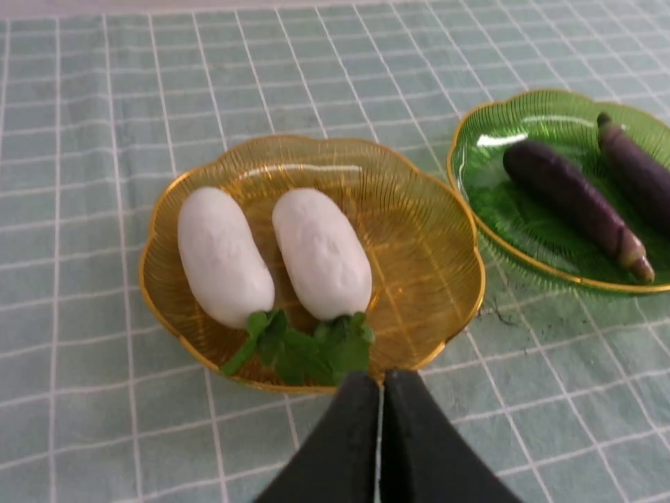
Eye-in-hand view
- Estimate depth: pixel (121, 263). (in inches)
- approximately 19.5 inches
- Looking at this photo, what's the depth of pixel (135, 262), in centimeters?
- approximately 49.6 centimeters
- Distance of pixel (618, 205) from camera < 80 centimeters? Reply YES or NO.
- YES
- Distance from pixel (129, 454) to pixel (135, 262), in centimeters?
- approximately 15.8 centimeters
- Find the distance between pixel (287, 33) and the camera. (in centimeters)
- approximately 72.6 centimeters
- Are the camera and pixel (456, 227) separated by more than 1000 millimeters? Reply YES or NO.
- NO
